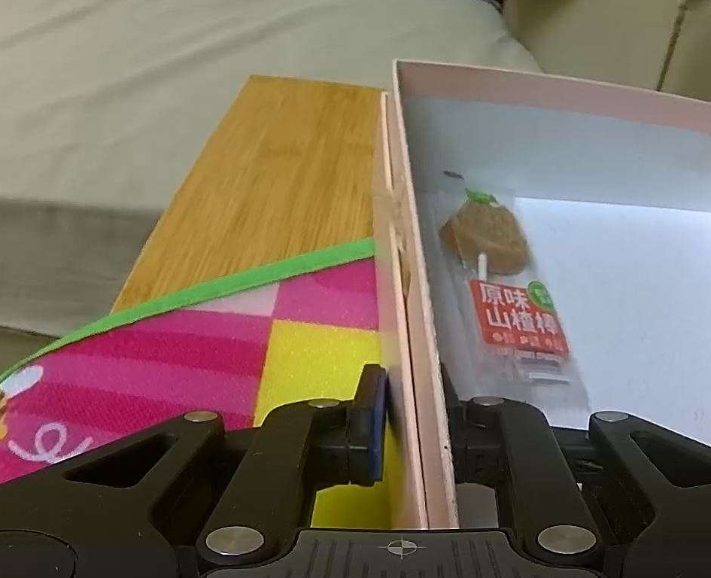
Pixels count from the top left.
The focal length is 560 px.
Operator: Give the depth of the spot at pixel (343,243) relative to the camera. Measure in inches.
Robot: 9.5 inches
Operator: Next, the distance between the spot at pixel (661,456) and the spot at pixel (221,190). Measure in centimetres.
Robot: 23.3 centimetres
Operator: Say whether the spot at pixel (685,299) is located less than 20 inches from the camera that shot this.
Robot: yep
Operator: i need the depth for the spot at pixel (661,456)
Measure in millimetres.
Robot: 78 millimetres
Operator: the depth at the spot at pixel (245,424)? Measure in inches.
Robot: 6.6 inches
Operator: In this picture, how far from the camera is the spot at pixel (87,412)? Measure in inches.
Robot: 6.5 inches
